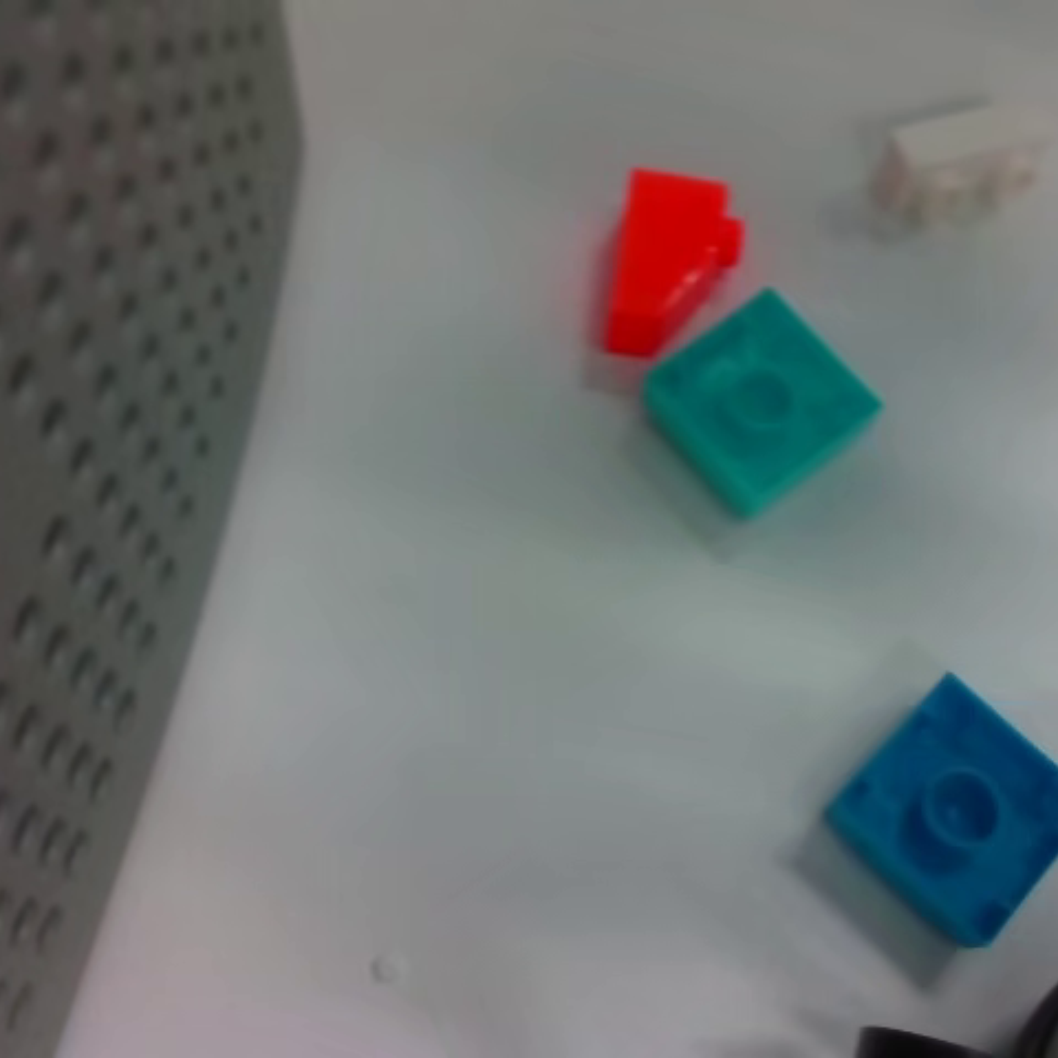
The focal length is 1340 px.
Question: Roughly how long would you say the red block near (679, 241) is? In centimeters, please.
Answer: 3.3 centimeters end to end.

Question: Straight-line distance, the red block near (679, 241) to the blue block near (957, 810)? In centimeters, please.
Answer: 11.4 centimeters or so.

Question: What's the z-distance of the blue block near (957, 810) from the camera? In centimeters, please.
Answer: The camera is 22.1 centimeters from the blue block near (957, 810).

